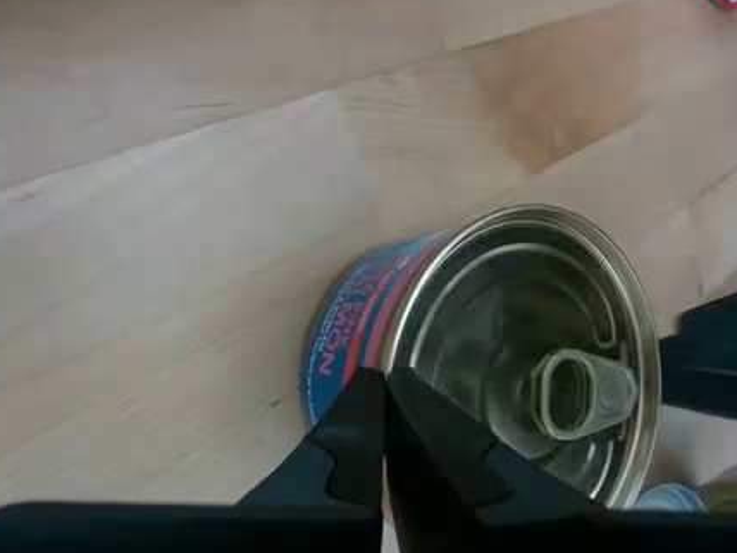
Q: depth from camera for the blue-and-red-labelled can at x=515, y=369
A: 12.5 cm, roughly.
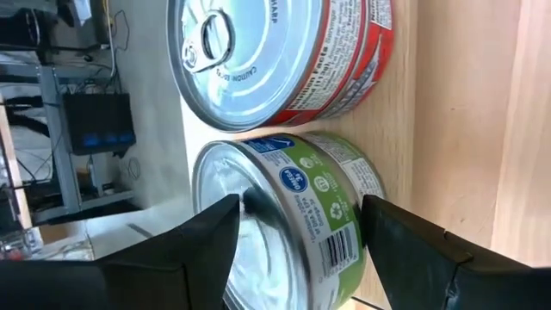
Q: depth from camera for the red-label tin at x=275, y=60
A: 9.3 cm, roughly.
